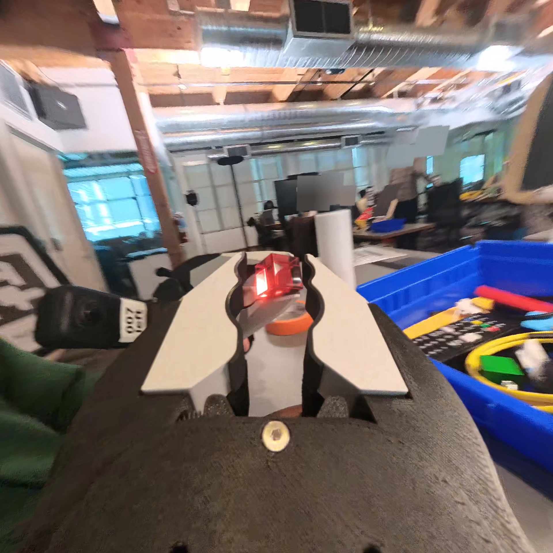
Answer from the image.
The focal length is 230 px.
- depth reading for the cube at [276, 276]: 5.8 inches
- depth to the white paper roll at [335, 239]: 18.8 inches
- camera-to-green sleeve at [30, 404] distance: 10.9 inches
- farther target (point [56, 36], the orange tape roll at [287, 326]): Point [56, 36]
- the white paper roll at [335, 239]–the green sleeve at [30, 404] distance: 20.3 inches
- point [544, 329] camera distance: 10.6 inches
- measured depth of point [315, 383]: 2.9 inches
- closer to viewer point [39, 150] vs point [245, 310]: Point [245, 310]
